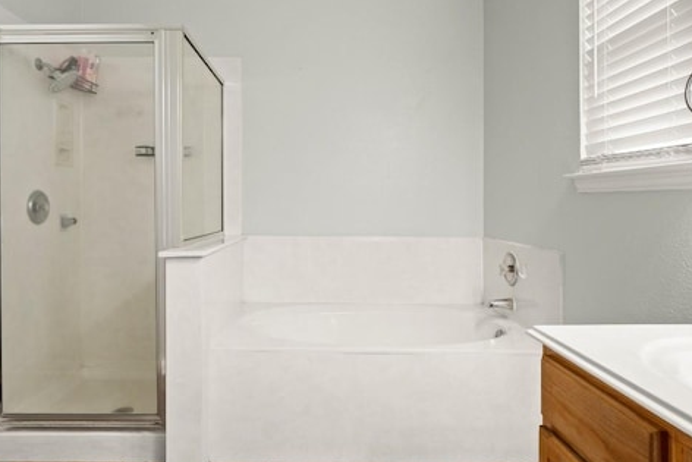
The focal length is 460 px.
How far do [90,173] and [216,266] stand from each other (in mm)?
691

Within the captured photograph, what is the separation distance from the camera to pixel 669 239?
4.40 feet

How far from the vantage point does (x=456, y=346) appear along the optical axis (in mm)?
1915

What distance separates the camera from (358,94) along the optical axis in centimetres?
270

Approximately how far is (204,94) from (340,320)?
4.53ft

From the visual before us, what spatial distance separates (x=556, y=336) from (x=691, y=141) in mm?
733

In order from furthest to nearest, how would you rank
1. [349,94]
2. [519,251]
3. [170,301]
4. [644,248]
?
[349,94]
[519,251]
[170,301]
[644,248]

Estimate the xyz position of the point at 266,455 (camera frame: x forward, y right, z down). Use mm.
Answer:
(1861, -320, 879)

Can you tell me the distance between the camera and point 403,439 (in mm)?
1889

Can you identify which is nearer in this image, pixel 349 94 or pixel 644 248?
pixel 644 248

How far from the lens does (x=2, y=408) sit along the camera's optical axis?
1847 millimetres

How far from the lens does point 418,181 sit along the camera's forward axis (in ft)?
9.05

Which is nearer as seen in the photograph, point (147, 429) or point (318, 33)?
point (147, 429)

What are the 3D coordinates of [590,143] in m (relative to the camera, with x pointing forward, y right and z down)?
(1.72, 0.86, -0.32)

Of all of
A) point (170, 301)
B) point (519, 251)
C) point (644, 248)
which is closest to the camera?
point (644, 248)

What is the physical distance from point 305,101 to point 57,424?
1.99 m

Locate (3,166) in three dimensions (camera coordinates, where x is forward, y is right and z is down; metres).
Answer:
(1.81, -1.42, -0.27)

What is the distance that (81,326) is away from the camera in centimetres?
205

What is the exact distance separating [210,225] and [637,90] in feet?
6.12

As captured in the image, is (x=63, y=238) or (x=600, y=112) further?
(x=63, y=238)

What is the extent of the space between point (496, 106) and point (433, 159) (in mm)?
441

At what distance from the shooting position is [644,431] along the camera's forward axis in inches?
28.1

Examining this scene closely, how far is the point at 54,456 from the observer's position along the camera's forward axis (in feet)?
6.06
